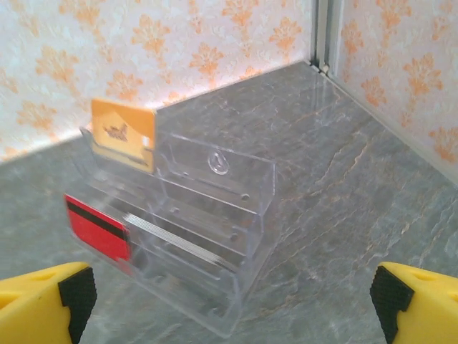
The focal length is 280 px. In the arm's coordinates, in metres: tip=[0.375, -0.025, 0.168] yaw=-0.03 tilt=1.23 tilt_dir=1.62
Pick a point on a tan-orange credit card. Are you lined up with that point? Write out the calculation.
Tan-orange credit card: pixel (126, 135)
Spot straight below the gripper: below the picture
Offset right in the picture ~ -0.111 m
Offset up in the picture ~ 0.162 m
Picture right, in the arm's axes = (cos(yaw), sin(yaw)) = (cos(-0.03), sin(-0.03)) = (1.000, -0.030)
Picture up, in the arm's axes = (-sin(yaw), cos(yaw)) = (0.030, 1.000)
Move = offset right * picture right + offset up * picture up = -0.111 * (1.000, -0.030) + 0.162 * (0.030, 1.000) = (-0.106, 0.165) m
Target = tip + move = (0.375, -0.025) + (-0.106, 0.165) = (0.269, 0.140) m
Length of the move = sqrt((-0.106)**2 + 0.165**2) = 0.196 m
Lined up (within 0.02 m)? 0.196 >= 0.02, so no
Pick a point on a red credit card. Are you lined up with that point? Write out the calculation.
Red credit card: pixel (100, 228)
Spot straight below the gripper: below the picture
Offset right in the picture ~ -0.148 m
Offset up in the picture ~ 0.101 m
Picture right, in the arm's axes = (cos(yaw), sin(yaw)) = (cos(-0.03), sin(-0.03)) = (1.000, -0.030)
Picture up, in the arm's axes = (-sin(yaw), cos(yaw)) = (0.030, 1.000)
Move = offset right * picture right + offset up * picture up = -0.148 * (1.000, -0.030) + 0.101 * (0.030, 1.000) = (-0.145, 0.105) m
Target = tip + move = (0.375, -0.025) + (-0.145, 0.105) = (0.230, 0.080) m
Length of the move = sqrt((-0.145)**2 + 0.105**2) = 0.179 m
Lined up (within 0.02 m)? 0.179 >= 0.02, so no
